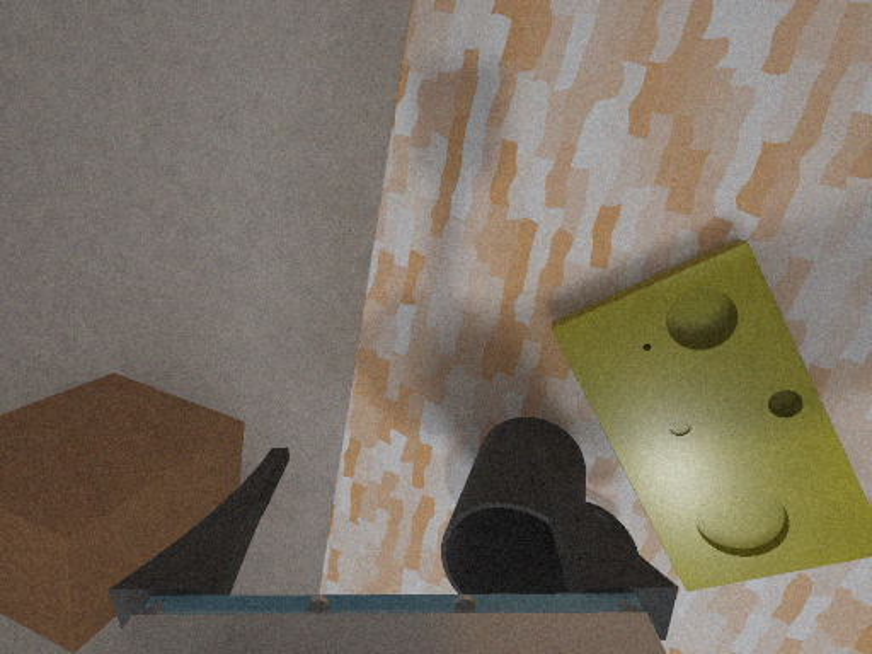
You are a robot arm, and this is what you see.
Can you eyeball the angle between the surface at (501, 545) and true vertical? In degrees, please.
Approximately 0°
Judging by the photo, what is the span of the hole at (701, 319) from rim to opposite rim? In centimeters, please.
Approximately 3.9 centimetres
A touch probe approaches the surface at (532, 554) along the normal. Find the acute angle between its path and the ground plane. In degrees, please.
Approximately 0°
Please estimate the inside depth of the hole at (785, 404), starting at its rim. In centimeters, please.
Approximately 1.3 centimetres
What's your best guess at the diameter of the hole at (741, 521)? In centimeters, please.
Approximately 5.4 centimetres
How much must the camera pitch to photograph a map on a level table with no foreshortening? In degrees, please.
Approximately 23°
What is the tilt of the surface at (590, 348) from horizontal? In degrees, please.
Approximately 0°
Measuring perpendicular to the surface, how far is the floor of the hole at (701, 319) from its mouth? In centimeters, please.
Approximately 1.4 centimetres
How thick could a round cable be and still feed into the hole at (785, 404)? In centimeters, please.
Approximately 1.8 centimetres
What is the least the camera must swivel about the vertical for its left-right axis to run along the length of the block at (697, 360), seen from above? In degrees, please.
Approximately 60°
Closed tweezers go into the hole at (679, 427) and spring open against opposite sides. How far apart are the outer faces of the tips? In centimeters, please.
Approximately 1.3 centimetres
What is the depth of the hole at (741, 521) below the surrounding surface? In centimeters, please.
Approximately 0.8 centimetres
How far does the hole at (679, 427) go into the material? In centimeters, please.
Approximately 0.3 centimetres
